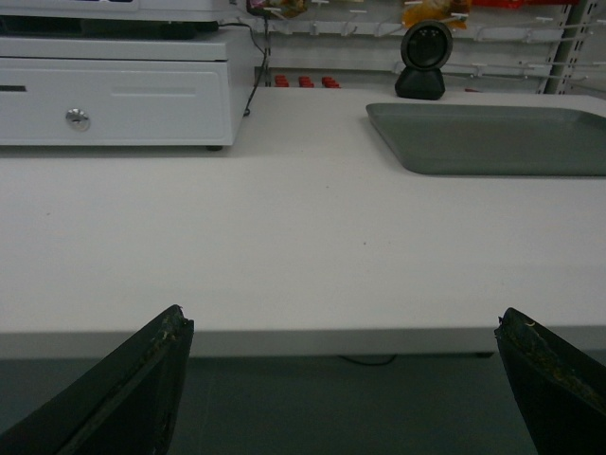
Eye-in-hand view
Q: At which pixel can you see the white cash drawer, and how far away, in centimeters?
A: x=114, y=89, 38.3 cm
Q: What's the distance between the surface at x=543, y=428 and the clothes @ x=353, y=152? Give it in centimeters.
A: Not in view
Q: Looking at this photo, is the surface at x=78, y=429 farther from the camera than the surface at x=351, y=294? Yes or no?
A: No
